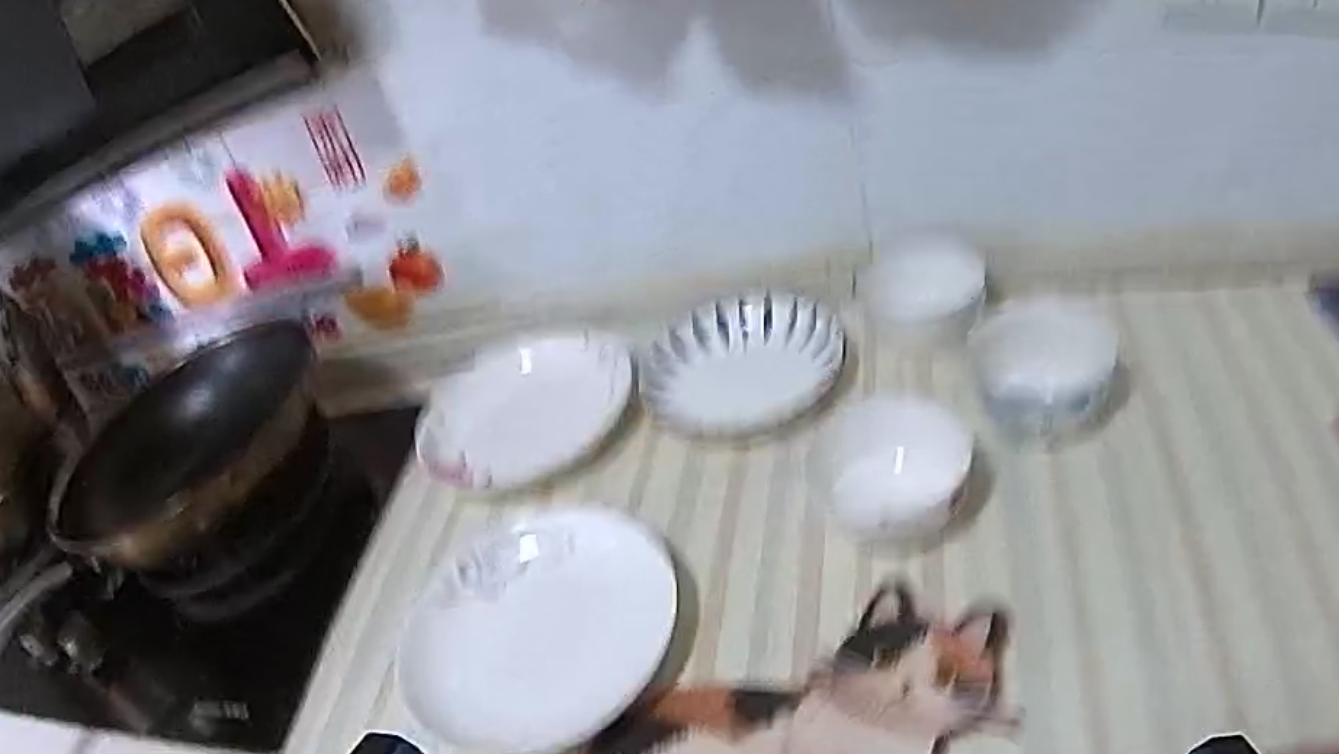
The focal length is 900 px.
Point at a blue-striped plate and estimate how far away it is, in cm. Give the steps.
Position in the image: (742, 363)
Edge pixels: (639, 385), (851, 349)
Span in pixels = √((851 − 639)² + (385 − 349)²) = 215 px
Real span ≈ 19.0 cm
Distance from the camera = focal length × real span ÷ span in pixels = 900 × 19.0 ÷ 215 = 79.5 cm
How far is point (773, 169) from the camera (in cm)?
74.7
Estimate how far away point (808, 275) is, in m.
0.821
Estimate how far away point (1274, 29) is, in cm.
60.2
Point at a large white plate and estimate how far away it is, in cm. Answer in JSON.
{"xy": [539, 628], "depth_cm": 62.0}
